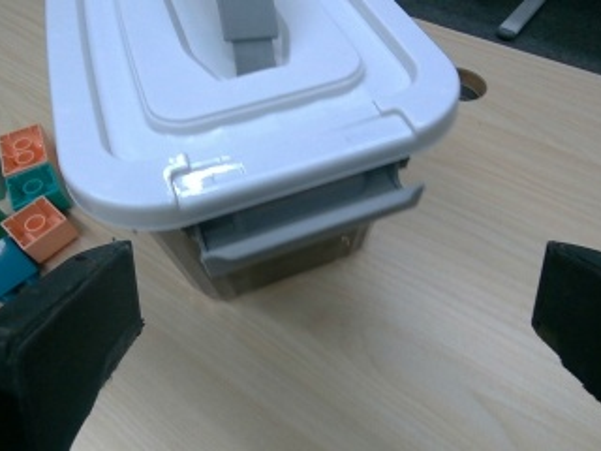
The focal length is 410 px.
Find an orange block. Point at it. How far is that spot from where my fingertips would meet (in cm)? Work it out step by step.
Where the fingertips would meet: pixel (332, 249), depth ≈ 11.2 cm
Orange block: pixel (42, 230), depth ≈ 27.0 cm
Forward = object depth − fingertip depth = 27.0 − 11.2 = 15.8 cm
Right of the fingertips ≈ -18.0 cm
Down from the fingertips ≈ -0.3 cm
Distance = √(forward² + right² + down²) = √(15.8² + (-18.0)² + (-0.3)²) = 24.0 cm
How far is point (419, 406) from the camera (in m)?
0.222
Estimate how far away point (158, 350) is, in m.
0.244
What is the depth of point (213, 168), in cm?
14.6
